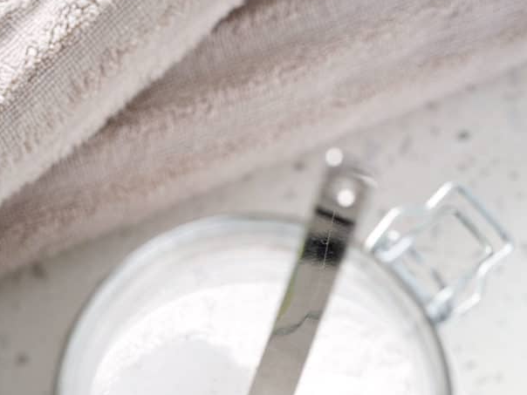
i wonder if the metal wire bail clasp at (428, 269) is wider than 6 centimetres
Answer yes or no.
No.
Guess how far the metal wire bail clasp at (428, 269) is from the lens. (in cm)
The camera is separated from the metal wire bail clasp at (428, 269) by 38.8 centimetres.
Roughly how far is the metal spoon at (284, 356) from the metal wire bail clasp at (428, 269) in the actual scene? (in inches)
distance from the metal spoon at (284, 356) to the metal wire bail clasp at (428, 269) is roughly 1.7 inches
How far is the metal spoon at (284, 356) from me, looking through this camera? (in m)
The z-distance from the camera to the metal spoon at (284, 356) is 0.400 metres.
